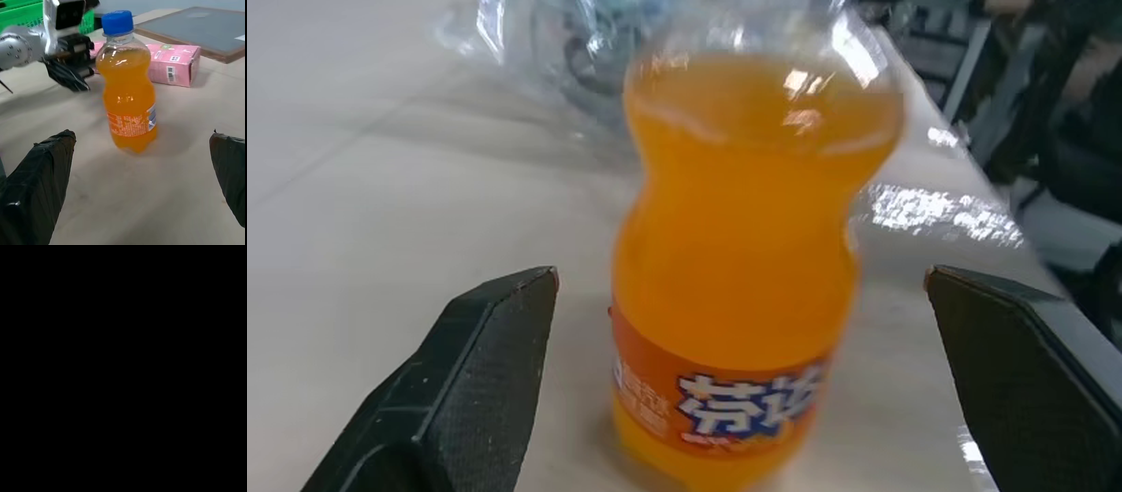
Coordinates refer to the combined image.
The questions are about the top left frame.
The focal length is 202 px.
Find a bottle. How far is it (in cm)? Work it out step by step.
Position in the image: (127, 101)
Endpoints: (117, 10), (134, 151)
Span in the image = √((134 − 117)² + (151 − 10)²) = 142 px
Physical span ≈ 15.2 cm
Depth = focal length × physical span / span in the image = 202 × 15.2 / 142 = 21.6 cm
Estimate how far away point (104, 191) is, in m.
0.209
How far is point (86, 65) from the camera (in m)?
0.294
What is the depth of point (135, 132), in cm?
23.2
